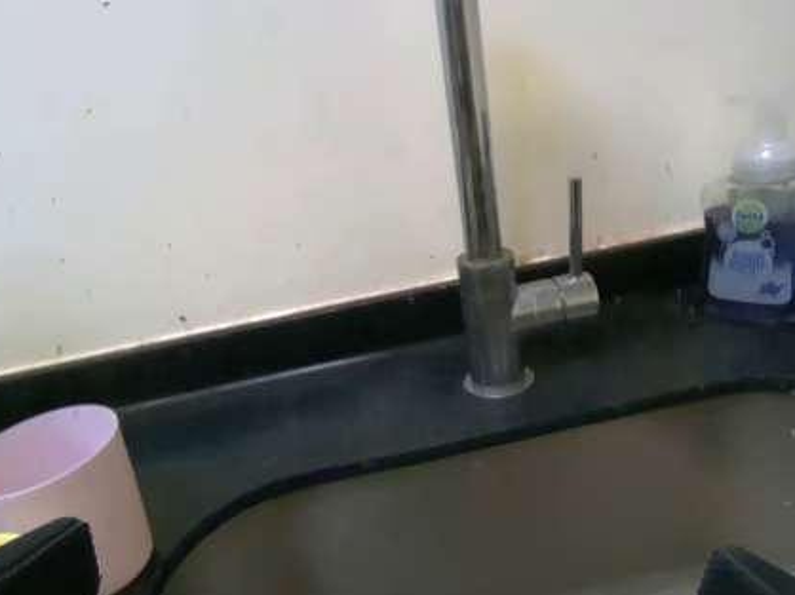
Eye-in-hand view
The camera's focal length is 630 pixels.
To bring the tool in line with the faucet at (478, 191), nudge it right.
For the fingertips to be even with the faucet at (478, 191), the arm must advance 12.0 in.
